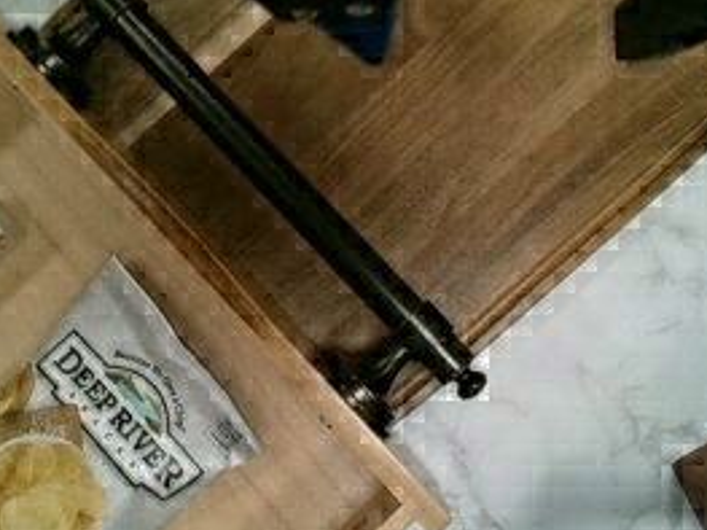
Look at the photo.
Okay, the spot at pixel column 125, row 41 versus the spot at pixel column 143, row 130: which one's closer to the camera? The nearer one is the spot at pixel column 125, row 41.
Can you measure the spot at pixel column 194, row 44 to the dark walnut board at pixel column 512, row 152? I'd say 19.3 cm.
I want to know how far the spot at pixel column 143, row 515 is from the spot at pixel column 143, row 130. About 21.4 cm, straight-line.
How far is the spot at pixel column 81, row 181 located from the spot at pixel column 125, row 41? Roughly 9.1 cm.
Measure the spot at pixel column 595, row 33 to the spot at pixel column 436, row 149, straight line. Best guess: 11.0 cm.
